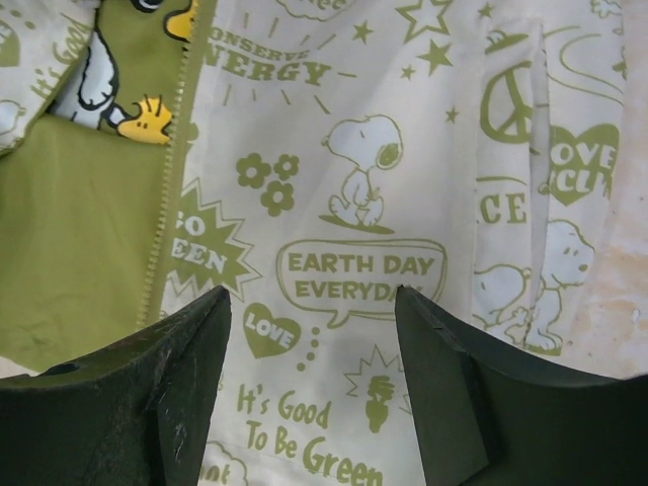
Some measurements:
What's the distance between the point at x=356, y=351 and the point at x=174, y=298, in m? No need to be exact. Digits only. 0.09
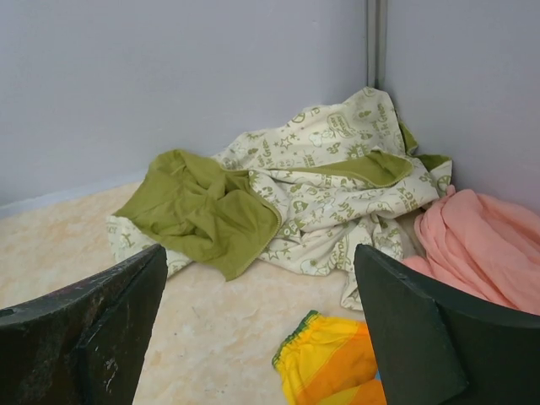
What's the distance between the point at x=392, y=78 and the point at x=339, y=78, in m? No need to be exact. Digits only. 0.11
